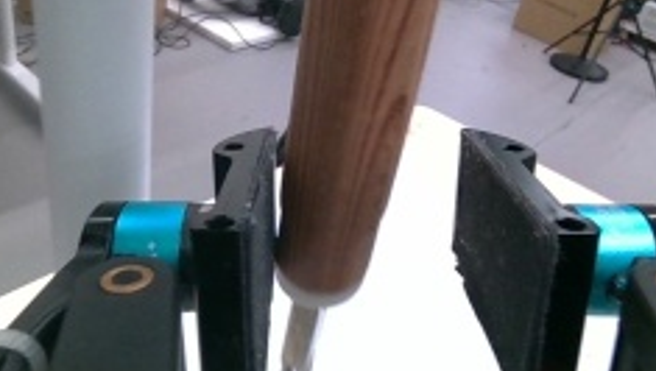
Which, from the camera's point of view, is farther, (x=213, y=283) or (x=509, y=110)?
(x=509, y=110)

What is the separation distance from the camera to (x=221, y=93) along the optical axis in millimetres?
2080

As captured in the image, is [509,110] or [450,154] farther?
[509,110]

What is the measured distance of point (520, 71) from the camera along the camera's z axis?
2.753m

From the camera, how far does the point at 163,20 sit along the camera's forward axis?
2.391 m

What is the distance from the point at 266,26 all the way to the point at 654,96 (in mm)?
1787

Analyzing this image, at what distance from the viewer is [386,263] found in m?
0.564

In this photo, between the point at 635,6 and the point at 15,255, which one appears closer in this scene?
the point at 15,255

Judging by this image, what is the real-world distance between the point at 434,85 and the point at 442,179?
1.833 metres

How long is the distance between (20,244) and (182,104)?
76.9 centimetres

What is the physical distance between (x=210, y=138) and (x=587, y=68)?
1897 millimetres

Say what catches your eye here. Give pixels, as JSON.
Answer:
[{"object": "handle", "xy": [375, 26]}]

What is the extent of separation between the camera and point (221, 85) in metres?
2.129

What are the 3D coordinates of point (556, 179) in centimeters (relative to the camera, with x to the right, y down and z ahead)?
(28.8, -0.8, 77.3)

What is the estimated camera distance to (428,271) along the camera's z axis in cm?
56.6

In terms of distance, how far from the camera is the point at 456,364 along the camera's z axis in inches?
19.05

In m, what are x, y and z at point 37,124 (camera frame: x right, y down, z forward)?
(-0.851, -0.180, 1.736)

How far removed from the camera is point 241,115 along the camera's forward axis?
6.484ft
